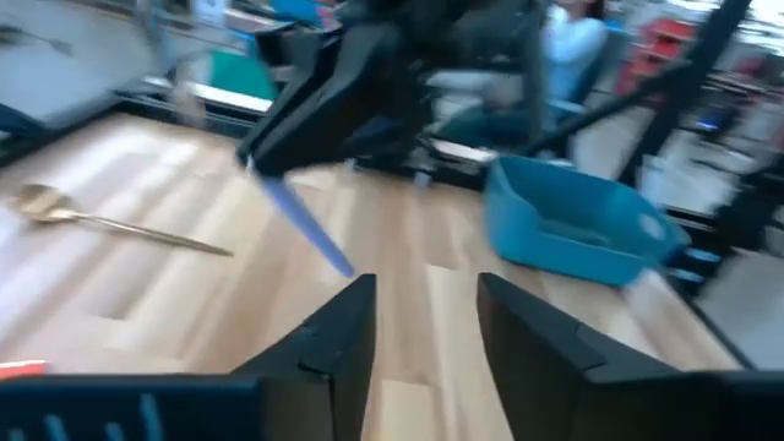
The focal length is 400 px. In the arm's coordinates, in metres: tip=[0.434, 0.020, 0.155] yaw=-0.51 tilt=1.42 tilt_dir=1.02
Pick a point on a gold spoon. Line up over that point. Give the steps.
Gold spoon: pixel (42, 202)
Going straight down, the gripper lands: below the image
Error right in the image ≈ -0.281 m
Error up in the image ≈ 0.211 m
Image right, in the arm's axes = (cos(yaw), sin(yaw)) = (cos(-0.51), sin(-0.51)) = (0.873, -0.488)
Image up, in the arm's axes = (-sin(yaw), cos(yaw)) = (0.488, 0.873)
Move = error right × image right + error up × image up = -0.281 × (0.873, -0.488) + 0.211 × (0.488, 0.873) = (-0.142, 0.321) m
Goal = tip + move = (0.434, 0.020) + (-0.142, 0.321) = (0.292, 0.341) m
Distance to move = √((-0.142)² + 0.321²) = 0.351 m
Lined up to begin with (within 0.02 m)? 0.351 ≥ 0.02, so no
